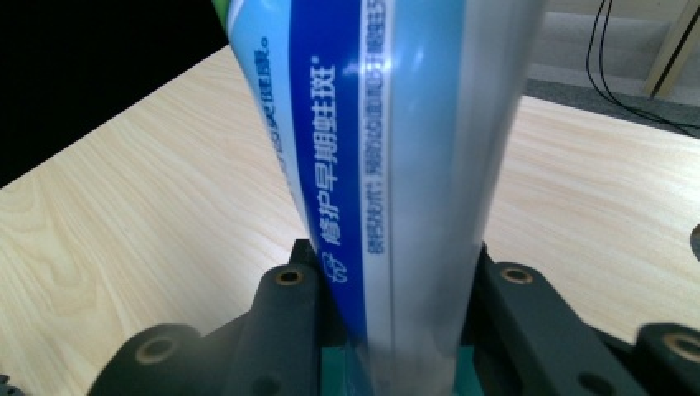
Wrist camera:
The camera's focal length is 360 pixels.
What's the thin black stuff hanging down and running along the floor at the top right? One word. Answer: Cables
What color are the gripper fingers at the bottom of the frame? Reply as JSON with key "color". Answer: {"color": "black"}
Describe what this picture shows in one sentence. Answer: A black gripper is holding a blue and white tube with Chinese text on it, above a light wood-grain tabletop.
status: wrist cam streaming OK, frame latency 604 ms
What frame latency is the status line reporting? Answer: The reported frame latency is 604 ms.
Which is the far one, the tube at 388,165 or the spot at pixel 623,42? Return JSON. Answer: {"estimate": "spot at pixel 623,42"}
